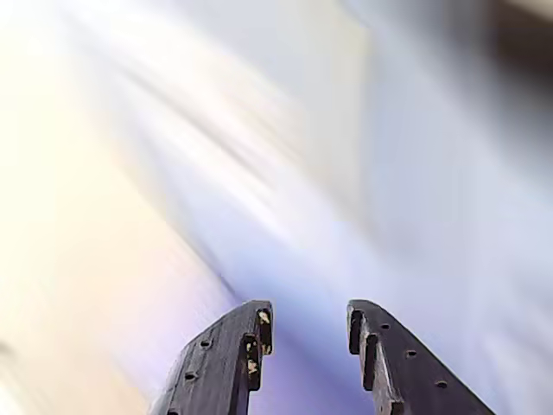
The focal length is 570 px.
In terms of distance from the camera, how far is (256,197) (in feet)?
0.905

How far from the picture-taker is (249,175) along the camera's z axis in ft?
0.898

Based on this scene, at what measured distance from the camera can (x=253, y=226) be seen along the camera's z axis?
280 mm

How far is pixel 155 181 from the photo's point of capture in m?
0.283
